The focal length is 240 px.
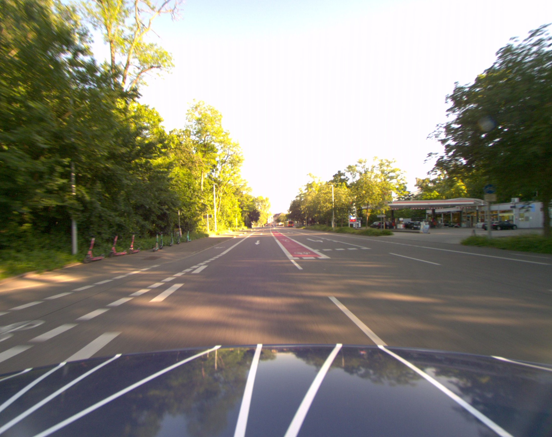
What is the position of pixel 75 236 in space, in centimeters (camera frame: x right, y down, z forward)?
(-923, 80, 1013)

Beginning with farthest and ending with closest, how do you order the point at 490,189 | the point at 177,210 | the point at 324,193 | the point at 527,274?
the point at 324,193, the point at 177,210, the point at 490,189, the point at 527,274

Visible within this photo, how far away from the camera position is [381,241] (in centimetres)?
1959

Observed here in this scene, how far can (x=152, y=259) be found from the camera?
37.5ft

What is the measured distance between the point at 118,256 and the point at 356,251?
12.4 metres

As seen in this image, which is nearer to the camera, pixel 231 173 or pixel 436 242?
pixel 436 242

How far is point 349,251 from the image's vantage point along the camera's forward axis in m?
13.1

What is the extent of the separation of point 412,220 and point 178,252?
67710 mm

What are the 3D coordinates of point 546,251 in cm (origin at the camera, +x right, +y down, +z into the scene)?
(1182, 145, 1118)

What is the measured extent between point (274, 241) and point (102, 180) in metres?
14.4

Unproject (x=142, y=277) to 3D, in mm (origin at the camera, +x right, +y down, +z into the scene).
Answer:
(-4665, 2053, 7792)

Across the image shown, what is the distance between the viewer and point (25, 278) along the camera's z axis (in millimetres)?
6942

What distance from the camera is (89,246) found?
30.8ft

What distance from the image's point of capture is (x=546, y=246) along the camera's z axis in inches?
444

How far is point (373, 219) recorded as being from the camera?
3243 inches

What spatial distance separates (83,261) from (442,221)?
181ft

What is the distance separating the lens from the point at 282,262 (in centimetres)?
1006

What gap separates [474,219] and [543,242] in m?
44.7

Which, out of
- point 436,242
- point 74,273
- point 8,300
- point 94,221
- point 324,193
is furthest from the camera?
point 324,193

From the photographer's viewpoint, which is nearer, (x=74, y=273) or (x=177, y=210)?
(x=74, y=273)

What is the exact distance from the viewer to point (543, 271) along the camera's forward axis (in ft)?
25.6

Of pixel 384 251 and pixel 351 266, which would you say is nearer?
pixel 351 266

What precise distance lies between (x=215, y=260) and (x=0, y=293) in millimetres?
7022
